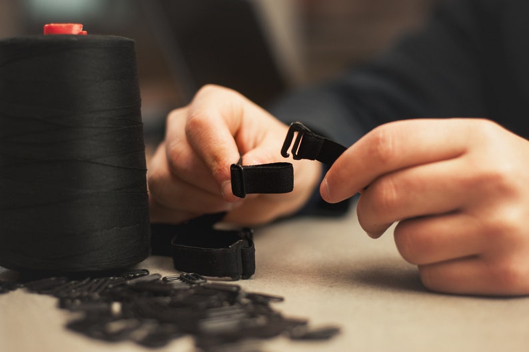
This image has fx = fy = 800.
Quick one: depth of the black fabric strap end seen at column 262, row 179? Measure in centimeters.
39.7 cm

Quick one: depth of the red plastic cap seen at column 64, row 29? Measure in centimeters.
39.3 cm

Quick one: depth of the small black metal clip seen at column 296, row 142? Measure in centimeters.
39.9 cm

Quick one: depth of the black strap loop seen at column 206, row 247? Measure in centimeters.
43.0 cm

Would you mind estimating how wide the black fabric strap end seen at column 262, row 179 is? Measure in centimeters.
1.4 cm

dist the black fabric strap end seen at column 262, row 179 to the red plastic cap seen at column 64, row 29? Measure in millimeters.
122 mm

